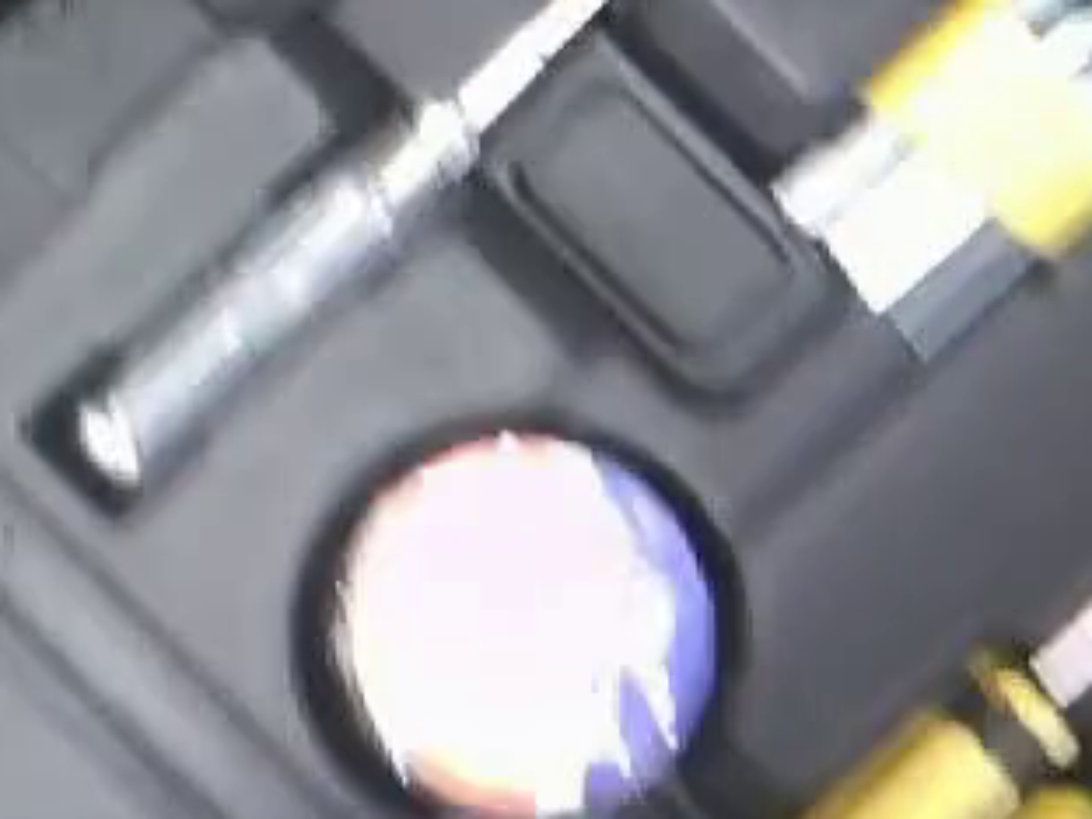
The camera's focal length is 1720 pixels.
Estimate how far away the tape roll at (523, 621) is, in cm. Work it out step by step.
Real size ~ 5.5 cm
Edges: (323, 628), (719, 628)
Apparent size = 719 - 323 = 396 px
Depth = focal length * real size / apparent size = 1720 * 5.5 / 396 = 23.9 cm
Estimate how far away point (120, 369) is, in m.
0.242
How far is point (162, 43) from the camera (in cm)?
26.0
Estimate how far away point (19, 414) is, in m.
0.241
